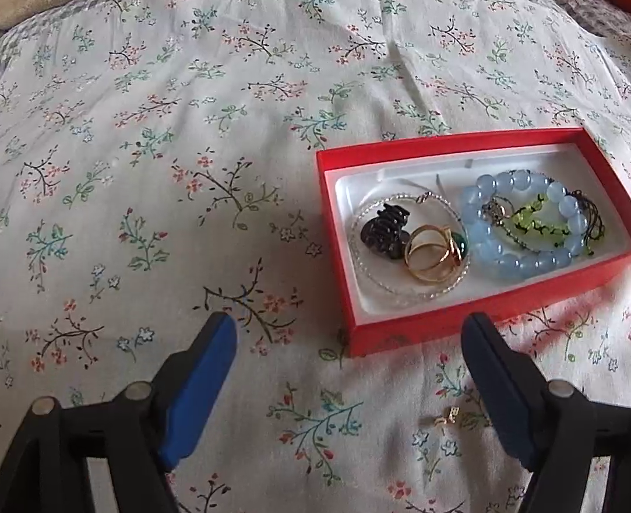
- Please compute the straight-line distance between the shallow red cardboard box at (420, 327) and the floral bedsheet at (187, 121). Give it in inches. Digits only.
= 8.9
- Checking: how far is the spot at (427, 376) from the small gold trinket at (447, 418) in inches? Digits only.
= 1.0
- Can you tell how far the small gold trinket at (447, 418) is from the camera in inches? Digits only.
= 6.5
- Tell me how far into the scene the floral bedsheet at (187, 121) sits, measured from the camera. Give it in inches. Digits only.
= 10.0
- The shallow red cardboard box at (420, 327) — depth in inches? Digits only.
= 5.7
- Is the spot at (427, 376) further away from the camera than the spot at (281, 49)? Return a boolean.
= false
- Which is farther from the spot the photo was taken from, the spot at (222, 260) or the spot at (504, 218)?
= spot at (222, 260)
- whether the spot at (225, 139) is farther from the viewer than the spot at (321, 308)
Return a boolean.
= true
